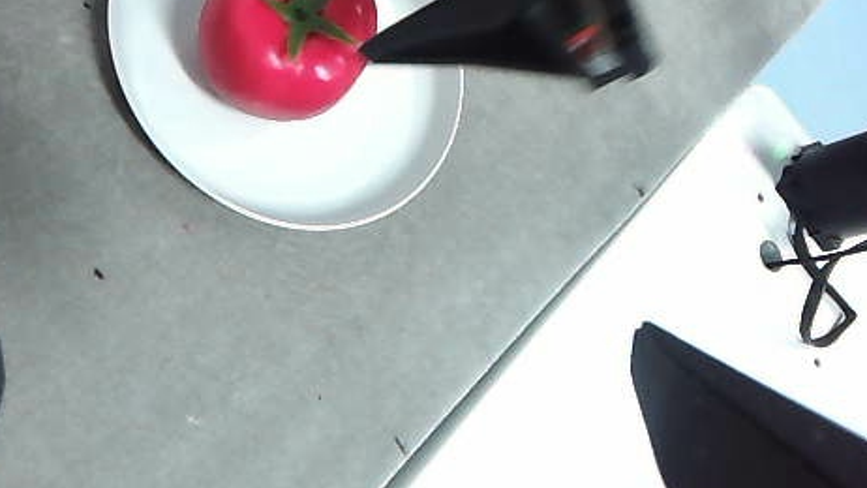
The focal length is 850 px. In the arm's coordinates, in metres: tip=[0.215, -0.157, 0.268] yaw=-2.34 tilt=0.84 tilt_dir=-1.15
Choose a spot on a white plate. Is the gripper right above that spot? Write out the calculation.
White plate: at (340, 167)
Where the gripper would land: (85, 454)
Offset right in the image ≈ 0.108 m
Offset up in the image ≈ 0.134 m
Image right, in the arm's axes = (cos(yaw), sin(yaw)) = (cos(-2.34), sin(-2.34)) = (-0.696, -0.718)
Image up, in the arm's axes = (-sin(yaw), cos(yaw)) = (0.718, -0.696)
Move = offset right * image right + offset up * image up = 0.108 * (-0.696, -0.718) + 0.134 * (0.718, -0.696) = (0.021, -0.171) m
Target = tip + move = (0.215, -0.157) + (0.021, -0.171) = (0.236, -0.328) m
Length of the move = sqrt(0.021^2 + (-0.171)^2) = 0.172 m
Lined up (within 0.02 m)? 0.172 >= 0.02, so no
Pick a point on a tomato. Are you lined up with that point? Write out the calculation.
Tomato: at (288, 23)
Where the gripper would land: (85, 454)
Offset right in the image ≈ 0.056 m
Offset up in the image ≈ 0.167 m
Image right, in the arm's axes = (cos(yaw), sin(yaw)) = (cos(-2.34), sin(-2.34)) = (-0.696, -0.718)
Image up, in the arm's axes = (-sin(yaw), cos(yaw)) = (0.718, -0.696)
Move = offset right * image right + offset up * image up = 0.056 * (-0.696, -0.718) + 0.167 * (0.718, -0.696) = (0.081, -0.156) m
Target = tip + move = (0.215, -0.157) + (0.081, -0.156) = (0.296, -0.313) m
Length of the move = sqrt(0.081^2 + (-0.156)^2) = 0.176 m
Lined up (within 0.02 m)? 0.176 >= 0.02, so no
